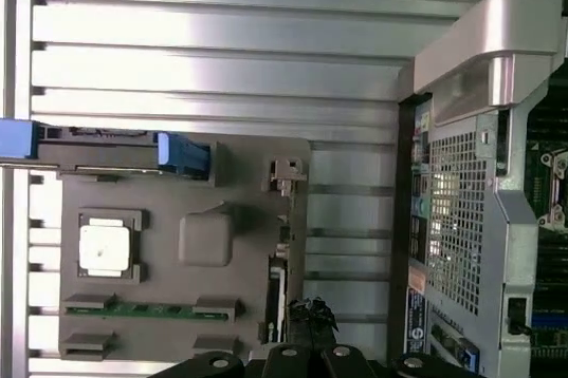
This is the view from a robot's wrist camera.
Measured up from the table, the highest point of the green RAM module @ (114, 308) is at 3 cm.
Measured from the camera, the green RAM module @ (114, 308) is 36 cm away.
